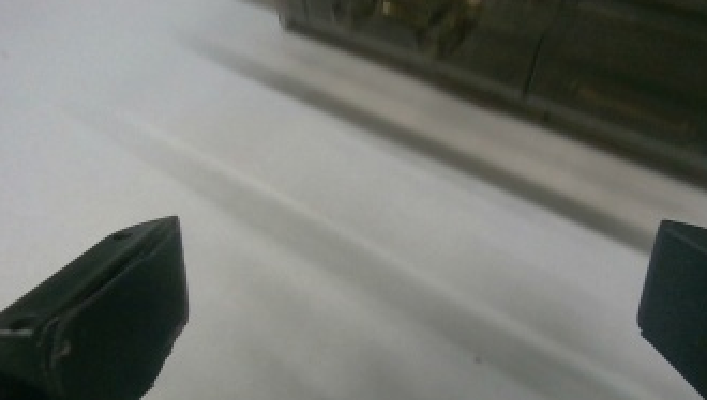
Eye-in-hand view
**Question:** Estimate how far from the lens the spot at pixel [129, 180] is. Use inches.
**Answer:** 8.0 in.

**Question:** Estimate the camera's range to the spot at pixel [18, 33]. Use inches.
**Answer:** Somewhere near 10.9 in.

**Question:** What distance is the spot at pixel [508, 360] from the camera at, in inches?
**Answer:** The camera is 5.8 in from the spot at pixel [508, 360].

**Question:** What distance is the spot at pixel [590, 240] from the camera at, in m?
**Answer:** 0.173 m from the camera.

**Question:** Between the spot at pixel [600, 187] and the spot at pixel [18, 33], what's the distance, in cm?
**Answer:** Straight line: 32.5 cm.

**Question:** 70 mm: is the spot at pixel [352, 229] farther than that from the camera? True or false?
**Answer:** True

